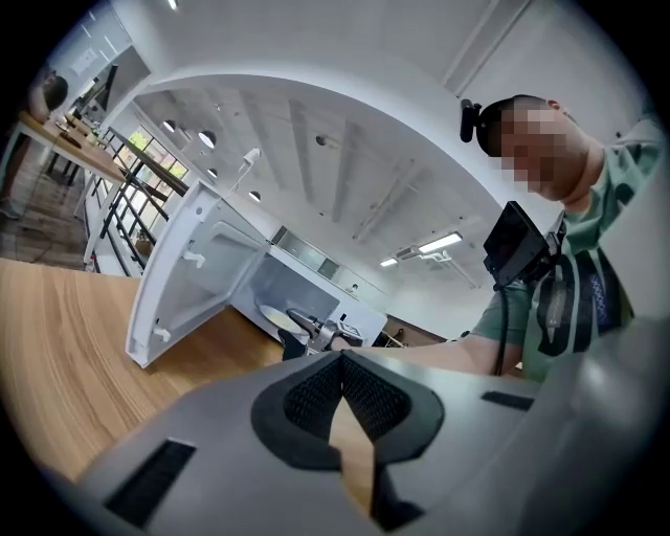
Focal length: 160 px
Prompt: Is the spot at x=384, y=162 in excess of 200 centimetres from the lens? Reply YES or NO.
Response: YES

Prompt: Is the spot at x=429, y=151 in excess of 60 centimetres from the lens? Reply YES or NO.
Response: YES

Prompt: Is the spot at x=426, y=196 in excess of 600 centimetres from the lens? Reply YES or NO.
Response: NO

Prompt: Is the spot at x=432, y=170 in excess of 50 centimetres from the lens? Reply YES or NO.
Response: YES

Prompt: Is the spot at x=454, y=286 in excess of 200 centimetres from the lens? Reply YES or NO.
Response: YES

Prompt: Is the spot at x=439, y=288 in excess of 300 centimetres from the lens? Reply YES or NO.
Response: YES

